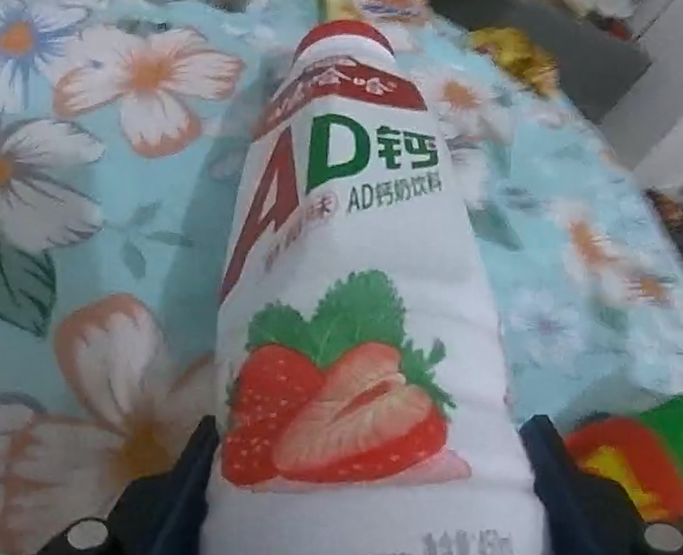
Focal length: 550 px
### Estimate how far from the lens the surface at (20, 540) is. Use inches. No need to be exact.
3in or so.

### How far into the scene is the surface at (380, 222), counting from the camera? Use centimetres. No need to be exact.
Roughly 11cm.

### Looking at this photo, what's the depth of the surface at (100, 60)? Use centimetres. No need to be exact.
About 18cm.

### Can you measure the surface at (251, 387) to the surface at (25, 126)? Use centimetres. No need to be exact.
Roughly 12cm in a straight line.

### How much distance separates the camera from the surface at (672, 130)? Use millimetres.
Estimated at 1263mm.

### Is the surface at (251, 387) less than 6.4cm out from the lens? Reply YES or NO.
NO

